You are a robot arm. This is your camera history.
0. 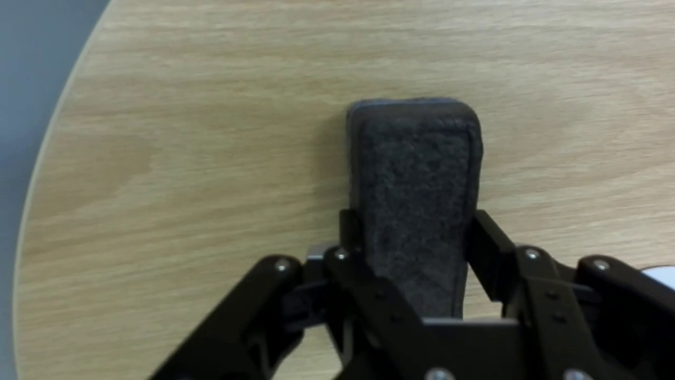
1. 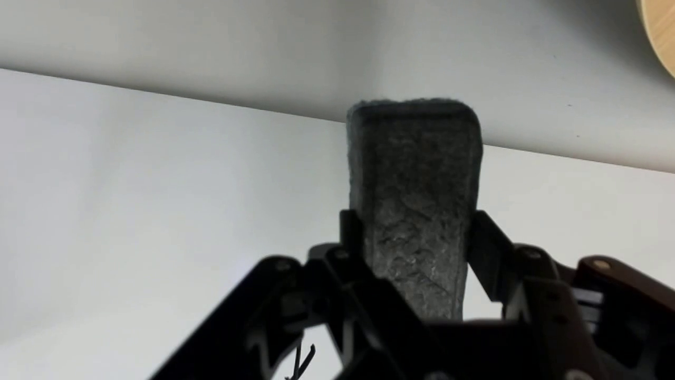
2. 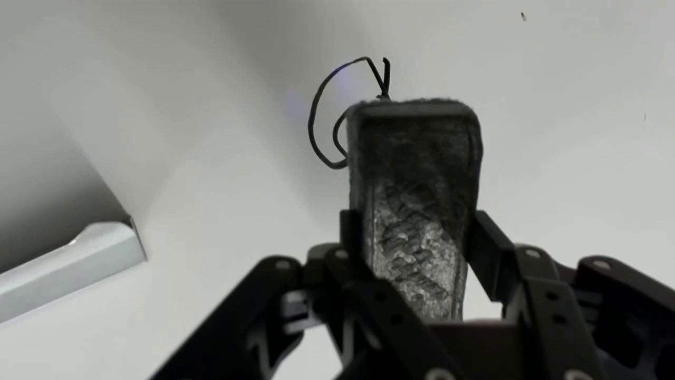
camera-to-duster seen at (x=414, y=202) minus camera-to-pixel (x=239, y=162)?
Looks like -15.6 centimeters.
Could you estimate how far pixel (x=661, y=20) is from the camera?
Somewhere near 27.3 centimeters.
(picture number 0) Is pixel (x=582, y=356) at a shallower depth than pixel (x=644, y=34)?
yes
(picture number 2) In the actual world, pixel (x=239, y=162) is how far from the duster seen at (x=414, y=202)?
Just about 19.1 centimeters.
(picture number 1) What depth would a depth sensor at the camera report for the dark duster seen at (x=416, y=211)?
Roughly 15.2 centimeters.
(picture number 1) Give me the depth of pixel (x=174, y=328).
Roughly 29.2 centimeters.
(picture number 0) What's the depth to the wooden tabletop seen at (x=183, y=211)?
About 17.8 centimeters from the camera.
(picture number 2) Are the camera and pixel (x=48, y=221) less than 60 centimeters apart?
yes
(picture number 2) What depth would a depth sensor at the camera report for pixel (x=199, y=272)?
Depth: 30.6 centimeters.
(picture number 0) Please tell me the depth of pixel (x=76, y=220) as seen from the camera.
17.6 centimeters, roughly.
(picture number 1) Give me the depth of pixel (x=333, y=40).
About 49.8 centimeters.
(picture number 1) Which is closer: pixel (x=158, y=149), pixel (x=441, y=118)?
It's pixel (x=441, y=118).
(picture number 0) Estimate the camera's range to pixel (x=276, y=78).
Pixel (x=276, y=78) sits about 15.7 centimeters away.
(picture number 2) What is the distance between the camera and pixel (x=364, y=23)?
The depth is 30.0 centimeters.
